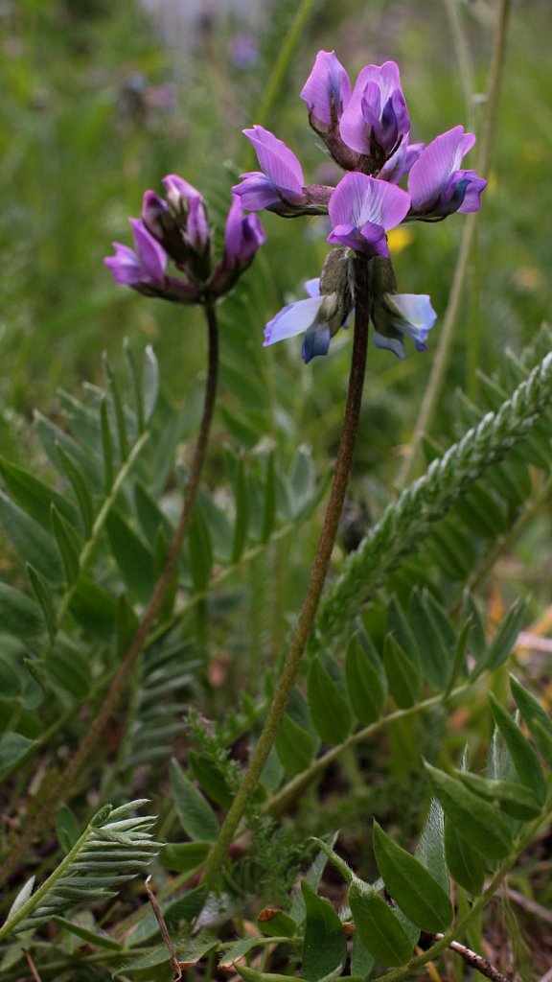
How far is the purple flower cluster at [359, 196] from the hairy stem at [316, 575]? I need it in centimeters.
5.2 centimeters
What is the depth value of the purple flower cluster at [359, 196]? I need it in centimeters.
19.7 centimeters
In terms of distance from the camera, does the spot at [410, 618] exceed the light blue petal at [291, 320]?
yes
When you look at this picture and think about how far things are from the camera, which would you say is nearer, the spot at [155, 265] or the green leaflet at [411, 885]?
the green leaflet at [411, 885]
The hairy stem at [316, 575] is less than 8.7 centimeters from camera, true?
no
